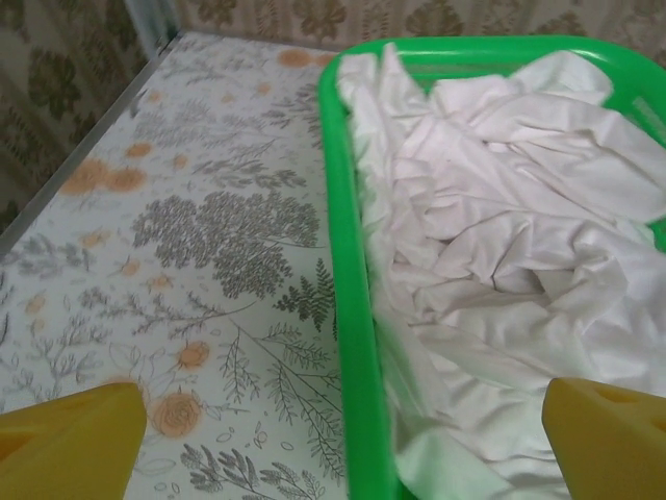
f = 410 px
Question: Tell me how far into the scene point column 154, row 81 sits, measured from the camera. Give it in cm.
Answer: 44.9 cm

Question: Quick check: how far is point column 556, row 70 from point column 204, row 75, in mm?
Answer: 357 mm

